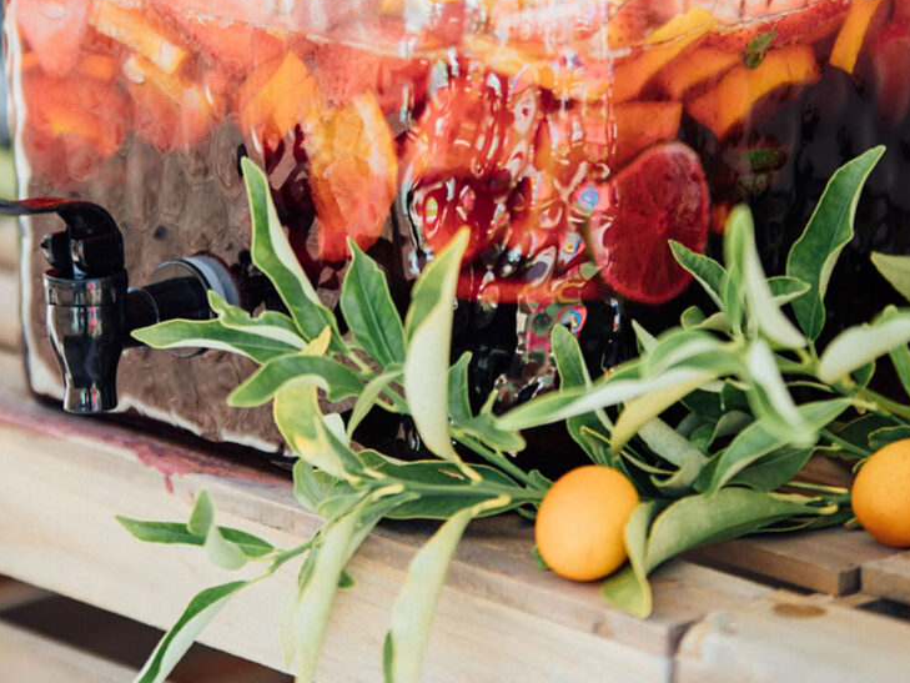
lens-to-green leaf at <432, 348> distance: 50.9 centimetres
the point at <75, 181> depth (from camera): 68.2 centimetres
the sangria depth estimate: 56.4 centimetres
